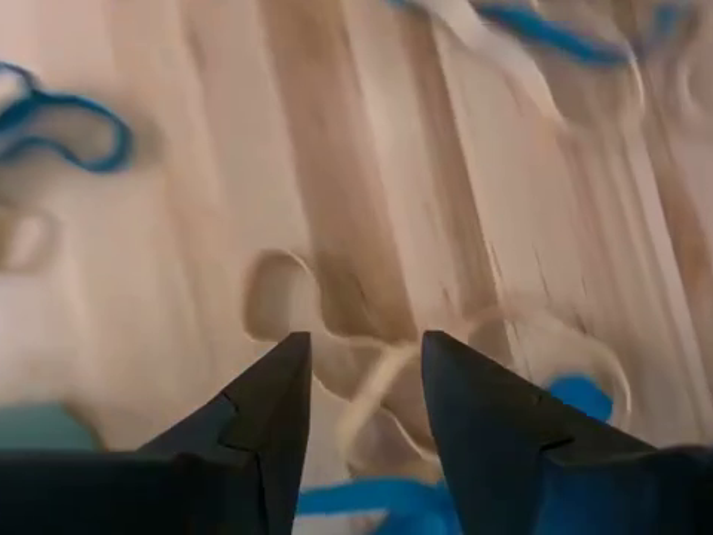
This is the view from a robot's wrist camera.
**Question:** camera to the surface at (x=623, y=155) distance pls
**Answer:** Approximately 9.7 in.

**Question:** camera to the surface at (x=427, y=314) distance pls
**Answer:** Approximately 9.8 in.

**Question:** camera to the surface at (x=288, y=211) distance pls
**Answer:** Approximately 10.1 in.

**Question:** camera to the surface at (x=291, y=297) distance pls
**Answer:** Approximately 10.0 in.

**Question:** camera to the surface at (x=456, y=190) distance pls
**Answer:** Approximately 9.9 in.

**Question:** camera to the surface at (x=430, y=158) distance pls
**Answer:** Approximately 9.9 in.

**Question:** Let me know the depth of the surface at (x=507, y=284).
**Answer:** 9.8 in from the camera.

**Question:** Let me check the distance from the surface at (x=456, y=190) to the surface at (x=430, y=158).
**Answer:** Just about 0.9 in.

